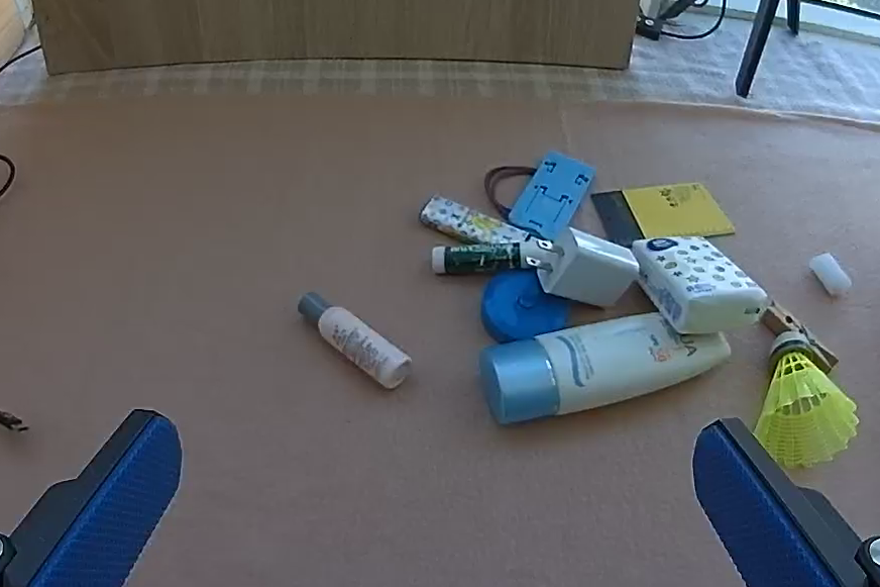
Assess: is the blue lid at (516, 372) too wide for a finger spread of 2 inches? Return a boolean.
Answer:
false
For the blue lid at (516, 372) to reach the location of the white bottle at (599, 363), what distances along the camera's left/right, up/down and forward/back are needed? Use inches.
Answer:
right by 1.9 inches, then up by 0.1 inches, then forward by 0.2 inches
